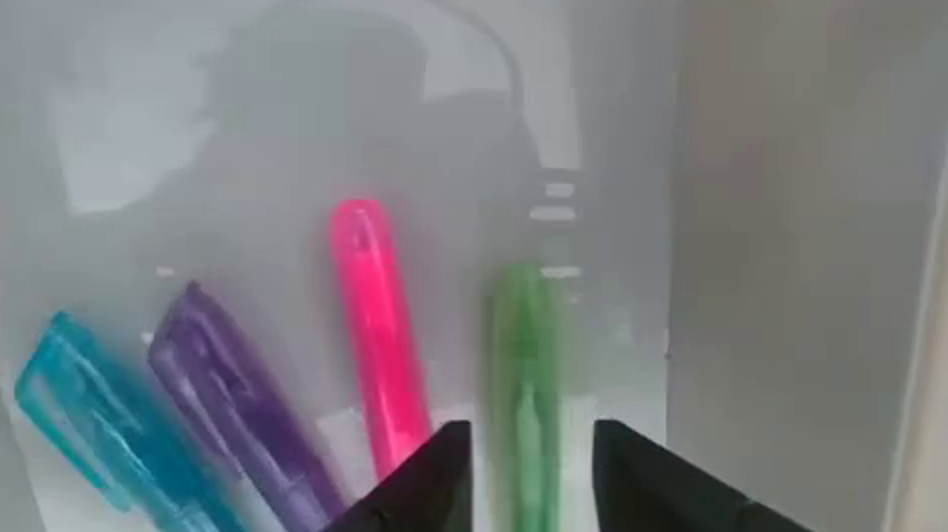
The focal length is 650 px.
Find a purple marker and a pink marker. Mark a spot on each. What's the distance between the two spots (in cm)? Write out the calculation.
Purple marker: at (215, 377), depth ≈ 11.1 cm
Pink marker: at (397, 409), depth ≈ 12.1 cm
Difference across the image ≈ 3.1 cm
Depth difference = 12.1 − 11.1 = 1.0 cm
Distance = √(difference across the image² + depth difference²) = √(3.1² + 1.0²) = 3.3 cm
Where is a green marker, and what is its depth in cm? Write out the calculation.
Position in the image: (525, 307)
Opposite edges: (495, 458), (559, 458)
Size in pixels = 559 − 495 = 64 px
True size ≈ 1.3 cm
Distance from the camera = focal length × true size ÷ size in pixels = 650 × 1.3 ÷ 64 = 13.2 cm
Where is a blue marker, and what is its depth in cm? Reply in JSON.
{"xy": [85, 403], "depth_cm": 10.7}
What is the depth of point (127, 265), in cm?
10.7
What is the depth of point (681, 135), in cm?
11.9
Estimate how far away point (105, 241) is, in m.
0.105
